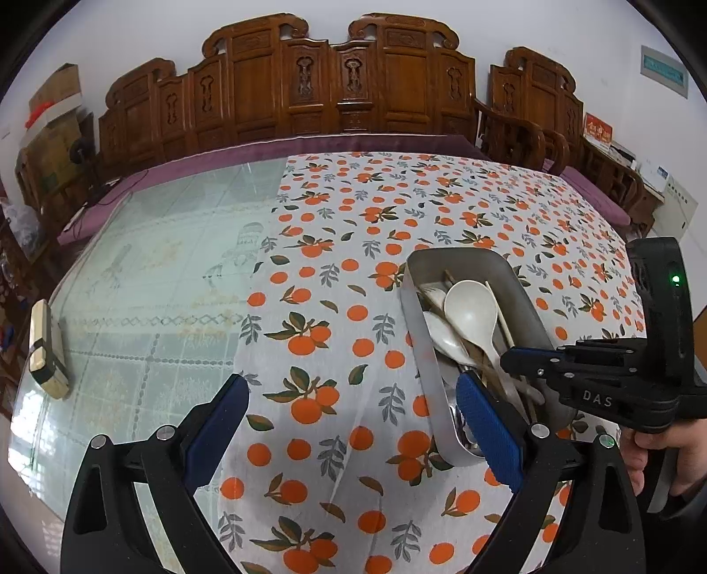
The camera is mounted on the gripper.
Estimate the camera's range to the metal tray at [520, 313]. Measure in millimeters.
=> 251 millimeters
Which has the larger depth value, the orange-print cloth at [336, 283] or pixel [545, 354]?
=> the orange-print cloth at [336, 283]
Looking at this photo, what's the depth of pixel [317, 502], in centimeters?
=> 17.0 centimeters
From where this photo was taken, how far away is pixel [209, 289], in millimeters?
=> 320 millimeters
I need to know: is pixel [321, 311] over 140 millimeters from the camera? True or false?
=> true
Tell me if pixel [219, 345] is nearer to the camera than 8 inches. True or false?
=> false
